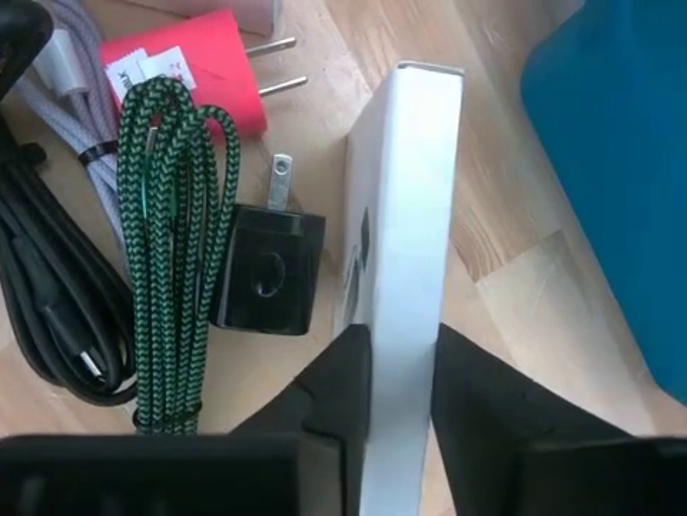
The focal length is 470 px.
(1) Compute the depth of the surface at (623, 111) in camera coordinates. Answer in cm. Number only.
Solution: 12.8
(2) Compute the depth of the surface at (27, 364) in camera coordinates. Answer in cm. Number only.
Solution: 16.3
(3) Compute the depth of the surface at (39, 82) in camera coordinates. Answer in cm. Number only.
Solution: 13.9
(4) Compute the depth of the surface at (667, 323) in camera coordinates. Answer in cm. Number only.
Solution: 16.7
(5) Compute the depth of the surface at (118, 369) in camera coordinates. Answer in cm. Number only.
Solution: 14.6
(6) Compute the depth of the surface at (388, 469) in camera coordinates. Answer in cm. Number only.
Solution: 9.7
